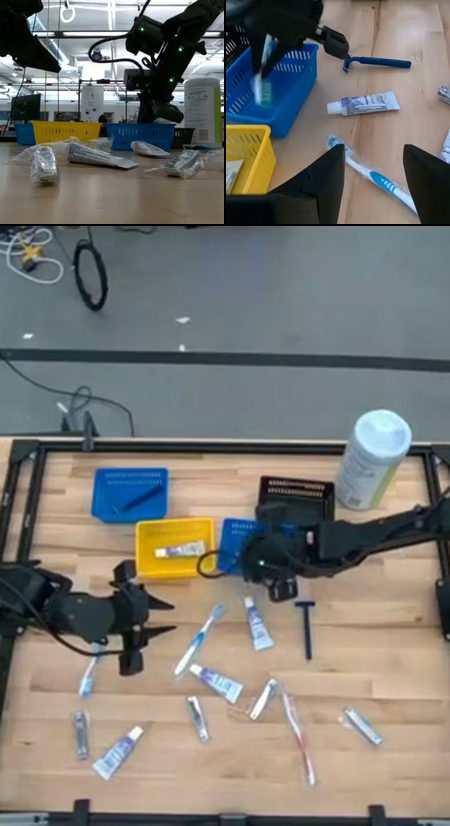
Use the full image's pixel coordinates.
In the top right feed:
Query: Length of the white mini tube at (362, 104) (longest side)? A rough figure will do. Reply in plain English.
Result: around 10cm
Query: Which is the more faraway one, the white mini tube at (362, 104) or the white-and-blue toothbrush at (371, 176)? Reply in plain English.
Result: The white mini tube, I'd say.
Query: Guess how far the blue-handled razor at (377, 62) is from the lens. A rough figure will do. Reply in plain English.
Result: 36cm from the camera.
